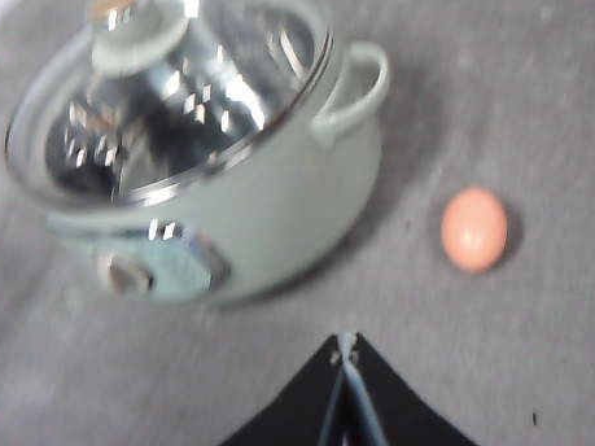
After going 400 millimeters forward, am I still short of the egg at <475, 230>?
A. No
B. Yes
A

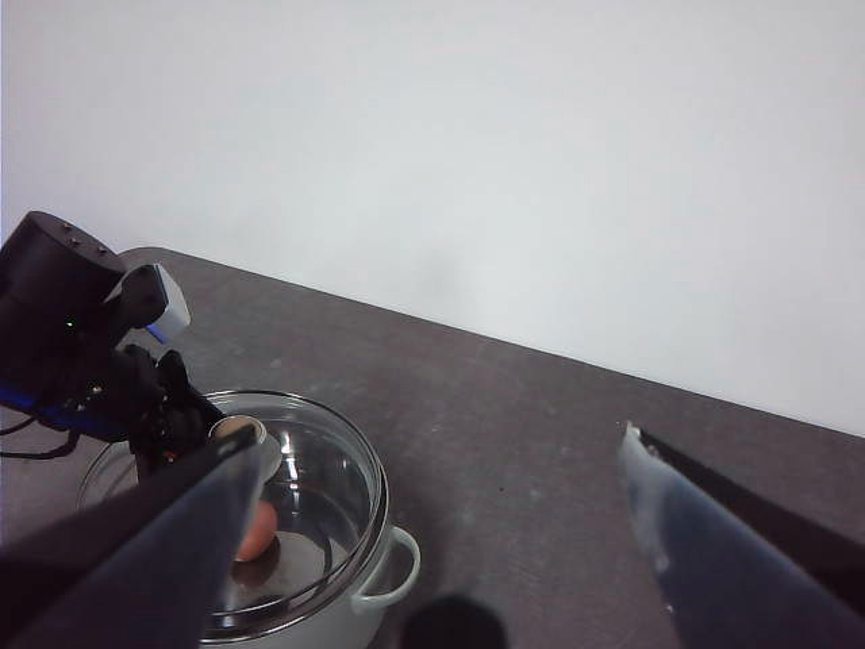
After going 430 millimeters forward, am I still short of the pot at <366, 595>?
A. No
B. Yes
A

